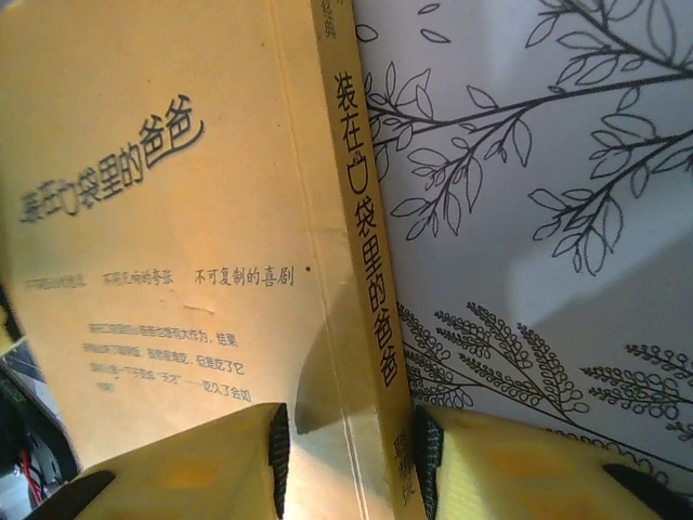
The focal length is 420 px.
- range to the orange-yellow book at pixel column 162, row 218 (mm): 101
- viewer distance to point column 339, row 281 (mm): 79
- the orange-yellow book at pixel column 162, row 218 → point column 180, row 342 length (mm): 34
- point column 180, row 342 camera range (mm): 112
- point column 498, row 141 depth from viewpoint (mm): 68
